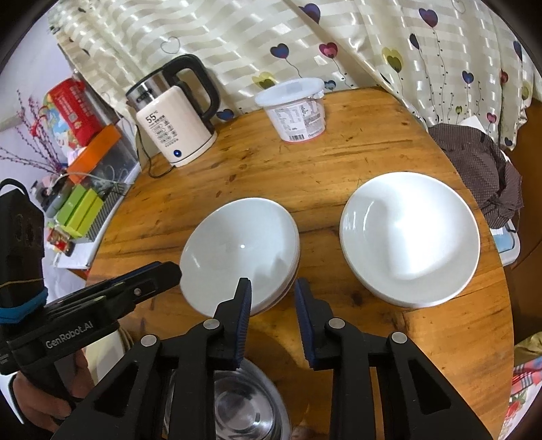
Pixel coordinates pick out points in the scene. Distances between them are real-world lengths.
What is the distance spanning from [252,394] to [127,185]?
0.742 meters

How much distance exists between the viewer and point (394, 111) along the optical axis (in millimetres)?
302

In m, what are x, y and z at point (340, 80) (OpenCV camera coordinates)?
(0.188, -0.405, 0.434)

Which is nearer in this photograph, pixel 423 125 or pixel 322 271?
pixel 322 271

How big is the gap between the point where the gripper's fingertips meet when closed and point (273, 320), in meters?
0.072

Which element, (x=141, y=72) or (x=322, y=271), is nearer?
(x=322, y=271)

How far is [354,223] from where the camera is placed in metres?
0.145

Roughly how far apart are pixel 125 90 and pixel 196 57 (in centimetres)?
32.4

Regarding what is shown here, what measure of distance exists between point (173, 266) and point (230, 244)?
5.6 centimetres

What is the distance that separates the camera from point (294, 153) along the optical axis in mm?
317

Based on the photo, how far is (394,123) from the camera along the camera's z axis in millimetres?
279

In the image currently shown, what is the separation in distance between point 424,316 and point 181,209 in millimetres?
376

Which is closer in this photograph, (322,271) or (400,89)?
(322,271)

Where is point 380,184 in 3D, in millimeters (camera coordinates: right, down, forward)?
(90, -37, 150)

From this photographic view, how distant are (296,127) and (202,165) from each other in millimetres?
218

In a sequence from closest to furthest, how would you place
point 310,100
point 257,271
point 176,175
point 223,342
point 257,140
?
point 223,342, point 257,271, point 310,100, point 257,140, point 176,175

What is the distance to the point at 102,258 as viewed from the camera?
1.262 feet

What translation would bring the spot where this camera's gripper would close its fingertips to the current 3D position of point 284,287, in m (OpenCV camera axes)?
(0.008, 0.003, 0.011)

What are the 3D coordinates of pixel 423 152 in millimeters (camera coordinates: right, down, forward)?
(218, -111, 224)

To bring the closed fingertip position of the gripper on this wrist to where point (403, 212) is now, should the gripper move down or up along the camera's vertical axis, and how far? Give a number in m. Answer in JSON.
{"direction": "up", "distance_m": 0.051}

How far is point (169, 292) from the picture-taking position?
24.7 centimetres

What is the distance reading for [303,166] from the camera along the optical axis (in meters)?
0.290

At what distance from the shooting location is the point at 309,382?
137 millimetres

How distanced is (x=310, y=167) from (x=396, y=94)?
1.065 feet

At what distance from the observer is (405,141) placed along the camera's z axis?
0.246 meters

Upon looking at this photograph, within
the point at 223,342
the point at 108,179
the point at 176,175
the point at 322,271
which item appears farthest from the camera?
the point at 108,179

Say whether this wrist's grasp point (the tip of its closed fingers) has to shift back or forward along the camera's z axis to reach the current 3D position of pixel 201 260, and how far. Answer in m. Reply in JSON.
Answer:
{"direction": "forward", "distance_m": 0.051}
